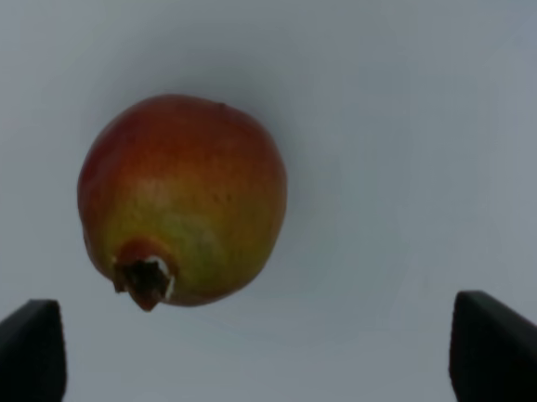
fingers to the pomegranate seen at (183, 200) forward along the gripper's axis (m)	0.064
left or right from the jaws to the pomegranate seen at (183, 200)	left
